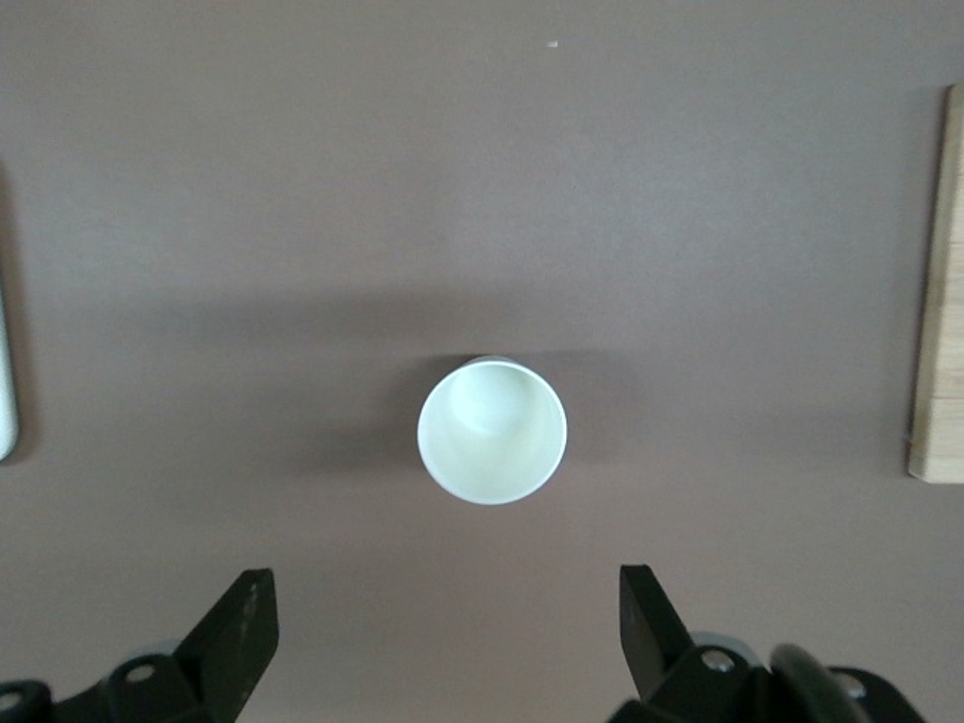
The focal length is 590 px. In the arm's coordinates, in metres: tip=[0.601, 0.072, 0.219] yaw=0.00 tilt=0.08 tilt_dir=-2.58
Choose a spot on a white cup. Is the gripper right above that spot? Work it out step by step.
White cup: pixel (493, 417)
Where the gripper would land: (488, 404)
Error right in the image ≈ 0.003 m
Error up in the image ≈ -0.010 m
Image right, in the arm's axes = (cos(yaw), sin(yaw)) = (cos(0.00), sin(0.00)) = (1.000, 0.000)
Image up, in the arm's axes = (-sin(yaw), cos(yaw)) = (0.000, 1.000)
Move = error right × image right + error up × image up = 0.003 × (1.000, 0.000) + (-0.010) × (0.000, 1.000) = (0.003, -0.010) m
Goal = tip + move = (0.601, 0.072) + (0.003, -0.010) = (0.604, 0.062) m
Distance to move = √(0.003² + (-0.010)²) = 0.010 m
Lined up (within 0.02 m)? 0.010 < 0.02, so yes
